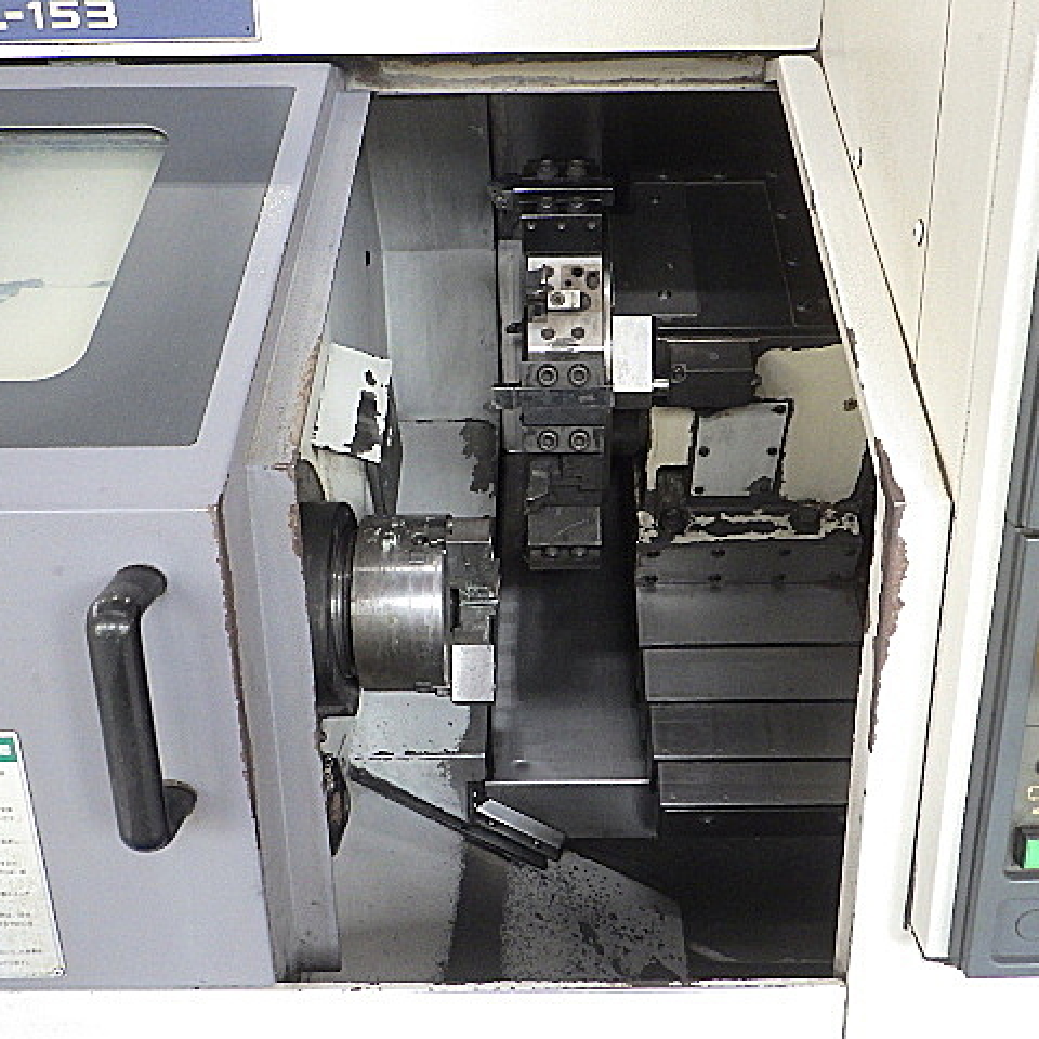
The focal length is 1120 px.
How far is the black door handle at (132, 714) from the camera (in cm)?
67.9
